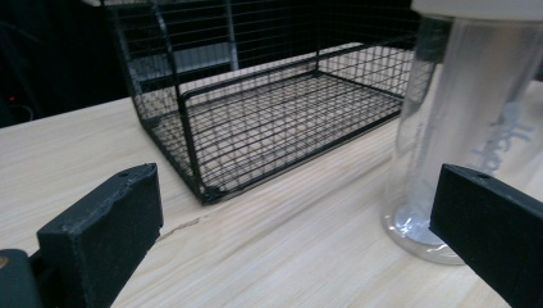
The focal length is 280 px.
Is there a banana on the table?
No, there isn't one.
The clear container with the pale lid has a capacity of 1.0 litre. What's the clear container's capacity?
The clear container's capacity is 1.0 litre.
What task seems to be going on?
The gripper seems to be reaching for the clear bottle, perhaps to put it in the wire basket.
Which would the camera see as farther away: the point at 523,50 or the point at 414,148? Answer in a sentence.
The point at 414,148 is the more distant one.
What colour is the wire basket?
Black
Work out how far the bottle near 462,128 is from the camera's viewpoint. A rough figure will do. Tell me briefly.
Maybe 13 centimetres.
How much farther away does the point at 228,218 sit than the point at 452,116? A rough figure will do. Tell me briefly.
Approximately 10 centimetres.
